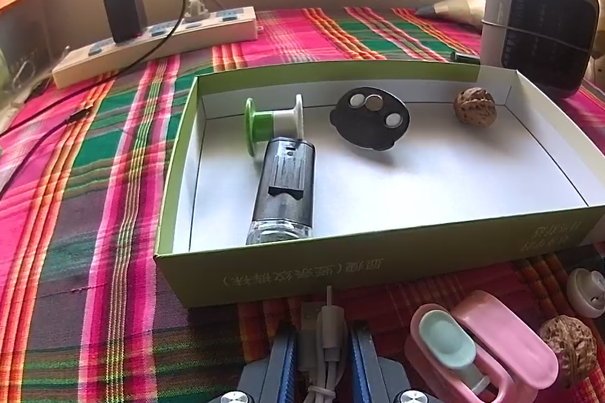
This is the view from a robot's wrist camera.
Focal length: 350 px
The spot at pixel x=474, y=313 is 2.1 centimeters above the tabletop.
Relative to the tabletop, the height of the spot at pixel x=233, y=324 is 0.0 centimeters.
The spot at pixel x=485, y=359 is 2.0 centimeters above the tabletop.
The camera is 12.4 centimeters above the tabletop.
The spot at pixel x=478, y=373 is 1.8 centimeters above the tabletop.
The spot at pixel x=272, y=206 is 2.4 centimeters above the tabletop.
